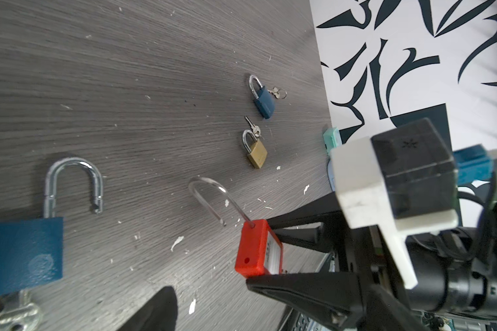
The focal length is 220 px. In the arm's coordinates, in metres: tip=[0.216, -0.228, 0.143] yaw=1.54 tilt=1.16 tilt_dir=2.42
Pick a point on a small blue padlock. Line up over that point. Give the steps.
Small blue padlock: pixel (264, 102)
Where the gripper would land: (120, 280)
Error right in the image ≈ 0.155 m
Error up in the image ≈ 0.226 m
Image right, in the arm's axes = (cos(yaw), sin(yaw)) = (cos(1.54), sin(1.54)) = (0.031, 1.000)
Image up, in the arm's axes = (-sin(yaw), cos(yaw)) = (-1.000, 0.031)
Move = error right * image right + error up * image up = 0.155 * (0.031, 1.000) + 0.226 * (-1.000, 0.031) = (-0.221, 0.162) m
New position = tip + move = (0.216, -0.228) + (-0.221, 0.162) = (-0.005, -0.066) m
Length of the move = sqrt((-0.221)^2 + 0.162^2) = 0.274 m
Lined up already (within 0.02 m)? 0.274 >= 0.02, so no
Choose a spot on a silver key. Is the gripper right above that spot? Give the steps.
Silver key: pixel (255, 128)
Where the gripper would land: (120, 280)
Error right in the image ≈ 0.150 m
Error up in the image ≈ 0.185 m
Image right, in the arm's axes = (cos(yaw), sin(yaw)) = (cos(1.54), sin(1.54)) = (0.031, 1.000)
Image up, in the arm's axes = (-sin(yaw), cos(yaw)) = (-1.000, 0.031)
Move = error right * image right + error up * image up = 0.150 * (0.031, 1.000) + 0.185 * (-1.000, 0.031) = (-0.180, 0.156) m
New position = tip + move = (0.216, -0.228) + (-0.180, 0.156) = (0.036, -0.072) m
Length of the move = sqrt((-0.180)^2 + 0.156^2) = 0.238 m
Lined up (within 0.02 m)? 0.238 >= 0.02, so no
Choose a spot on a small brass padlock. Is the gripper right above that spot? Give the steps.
Small brass padlock: pixel (258, 153)
Where the gripper would land: (120, 280)
Error right in the image ≈ 0.149 m
Error up in the image ≈ 0.145 m
Image right, in the arm's axes = (cos(yaw), sin(yaw)) = (cos(1.54), sin(1.54)) = (0.031, 1.000)
Image up, in the arm's axes = (-sin(yaw), cos(yaw)) = (-1.000, 0.031)
Move = error right * image right + error up * image up = 0.149 * (0.031, 1.000) + 0.145 * (-1.000, 0.031) = (-0.140, 0.153) m
New position = tip + move = (0.216, -0.228) + (-0.140, 0.153) = (0.076, -0.075) m
Length of the move = sqrt((-0.140)^2 + 0.153^2) = 0.207 m
Lined up (within 0.02 m)? 0.207 >= 0.02, so no
